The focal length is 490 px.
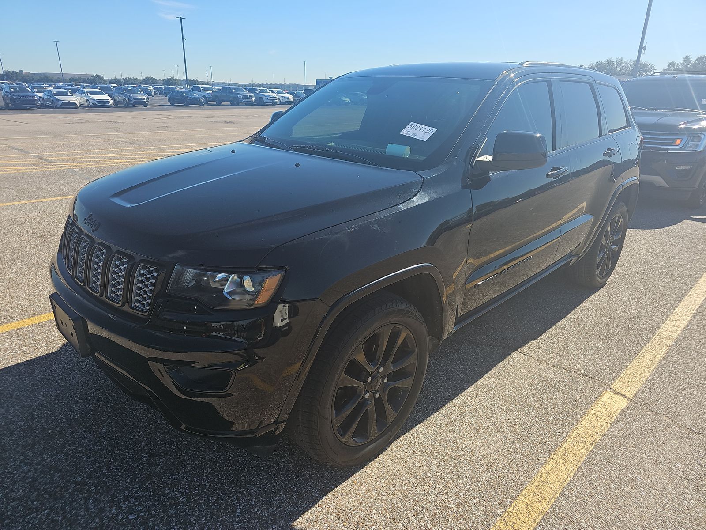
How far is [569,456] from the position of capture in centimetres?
249

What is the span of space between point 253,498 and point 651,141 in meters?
8.03

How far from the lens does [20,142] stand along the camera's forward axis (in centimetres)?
1288

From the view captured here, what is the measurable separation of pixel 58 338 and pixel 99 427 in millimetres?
1109

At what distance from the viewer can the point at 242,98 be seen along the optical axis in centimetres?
4053

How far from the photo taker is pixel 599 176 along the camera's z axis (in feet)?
13.1

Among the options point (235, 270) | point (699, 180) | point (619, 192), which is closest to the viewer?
point (235, 270)

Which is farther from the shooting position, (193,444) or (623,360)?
(623,360)

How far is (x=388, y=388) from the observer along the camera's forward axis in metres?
2.37

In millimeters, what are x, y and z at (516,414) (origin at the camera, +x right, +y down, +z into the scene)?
(933, 853, 2795)

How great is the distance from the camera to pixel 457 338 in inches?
142

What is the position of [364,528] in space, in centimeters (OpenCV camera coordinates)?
(5, 109, 204)

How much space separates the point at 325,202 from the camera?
2.12 metres

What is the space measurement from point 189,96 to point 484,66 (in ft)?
124

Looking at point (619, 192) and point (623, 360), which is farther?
point (619, 192)

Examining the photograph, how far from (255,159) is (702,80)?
899cm

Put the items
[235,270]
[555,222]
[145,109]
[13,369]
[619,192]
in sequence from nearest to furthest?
[235,270] < [13,369] < [555,222] < [619,192] < [145,109]

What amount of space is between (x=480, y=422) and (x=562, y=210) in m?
1.69

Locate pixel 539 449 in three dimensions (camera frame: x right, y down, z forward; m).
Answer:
(0.96, 0.95, 2.53)

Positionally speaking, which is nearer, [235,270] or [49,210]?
[235,270]

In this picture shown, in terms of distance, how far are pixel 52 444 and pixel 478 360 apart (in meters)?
2.51

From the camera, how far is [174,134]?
51.4 ft

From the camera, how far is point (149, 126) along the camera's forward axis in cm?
1845
